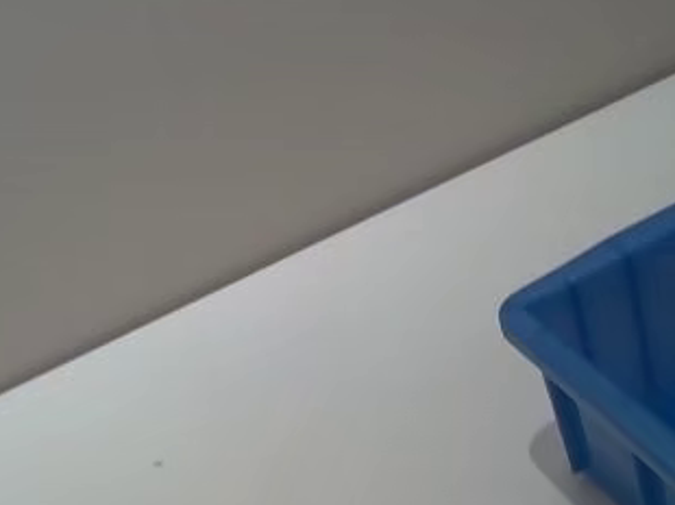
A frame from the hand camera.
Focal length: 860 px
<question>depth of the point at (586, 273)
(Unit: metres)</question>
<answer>0.293 m.</answer>
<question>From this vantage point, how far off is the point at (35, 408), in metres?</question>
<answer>0.477 m.</answer>
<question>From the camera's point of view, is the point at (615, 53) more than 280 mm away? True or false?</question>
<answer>True.</answer>
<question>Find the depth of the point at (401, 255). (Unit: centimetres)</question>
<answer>48.4 cm.</answer>
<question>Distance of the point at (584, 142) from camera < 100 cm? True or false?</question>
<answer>True.</answer>
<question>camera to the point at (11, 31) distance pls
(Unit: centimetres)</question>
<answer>45.5 cm.</answer>
